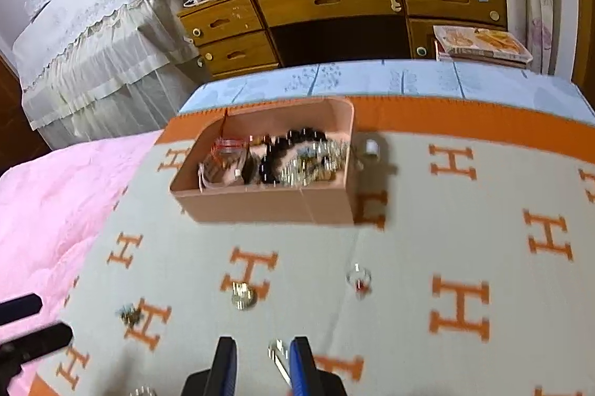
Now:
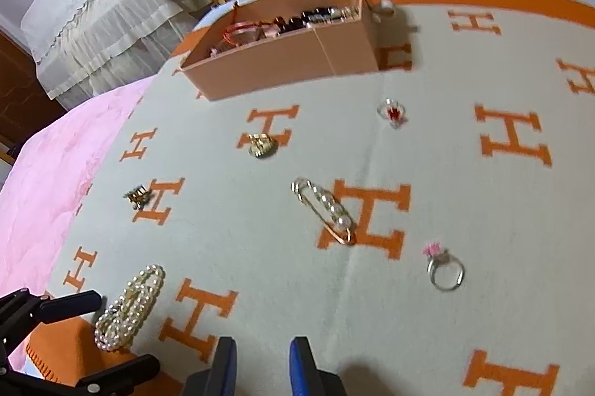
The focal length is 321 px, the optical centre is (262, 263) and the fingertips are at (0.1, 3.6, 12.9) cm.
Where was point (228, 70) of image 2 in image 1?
[214, 203]
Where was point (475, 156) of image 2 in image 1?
[423, 332]
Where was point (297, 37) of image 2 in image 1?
[283, 192]
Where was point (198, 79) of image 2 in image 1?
[185, 205]
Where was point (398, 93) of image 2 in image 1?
[368, 257]
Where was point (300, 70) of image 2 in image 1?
[282, 213]
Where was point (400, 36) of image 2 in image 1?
[379, 181]
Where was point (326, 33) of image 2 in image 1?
[310, 194]
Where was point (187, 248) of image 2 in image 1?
[176, 377]
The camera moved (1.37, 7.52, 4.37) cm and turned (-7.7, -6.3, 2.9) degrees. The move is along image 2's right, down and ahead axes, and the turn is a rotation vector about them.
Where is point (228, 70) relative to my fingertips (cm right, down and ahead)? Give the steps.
Same point in image 1: (214, 203)
Lens distortion: too large to triangulate
Depth ≈ 24.0 cm
Right of the camera ≈ -2.9 cm
Down from the camera ≈ -16.6 cm
Offset = (right, down, depth) - fingertips = (-2.9, -16.6, 24.0) - (0.1, 3.6, 12.9) = (-3.0, -20.2, 11.1) cm
Would closing now pinch that exact spot? no
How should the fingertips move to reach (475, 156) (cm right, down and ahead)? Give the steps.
Same point in image 1: (423, 332)
Lens distortion: too large to triangulate
Depth ≈ 14.2 cm
Right of the camera ≈ 11.9 cm
Down from the camera ≈ -6.0 cm
Offset = (right, down, depth) - fingertips = (11.9, -6.0, 14.2) - (0.1, 3.6, 12.9) = (11.8, -9.6, 1.3) cm
Would closing now pinch that exact spot? no
